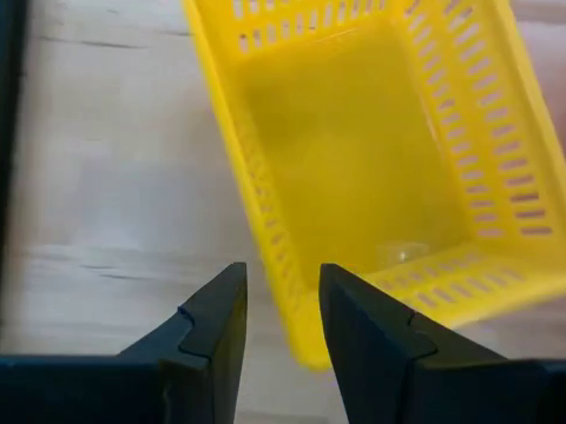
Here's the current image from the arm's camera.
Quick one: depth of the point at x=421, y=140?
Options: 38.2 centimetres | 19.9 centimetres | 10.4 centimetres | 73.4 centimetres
19.9 centimetres
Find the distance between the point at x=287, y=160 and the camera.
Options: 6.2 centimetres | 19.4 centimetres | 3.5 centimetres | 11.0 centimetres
19.4 centimetres
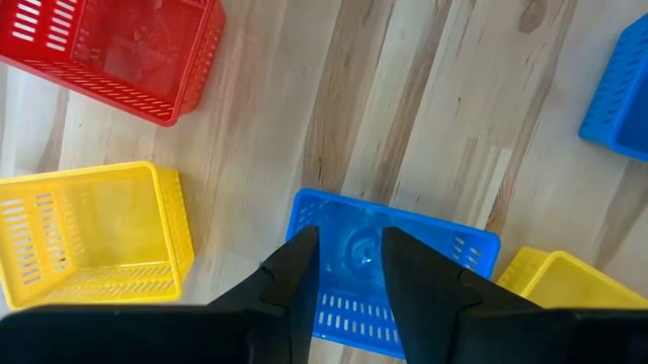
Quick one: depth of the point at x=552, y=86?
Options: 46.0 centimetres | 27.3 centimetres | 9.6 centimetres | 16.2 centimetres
27.3 centimetres
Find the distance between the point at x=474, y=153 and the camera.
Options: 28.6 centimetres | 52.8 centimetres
28.6 centimetres
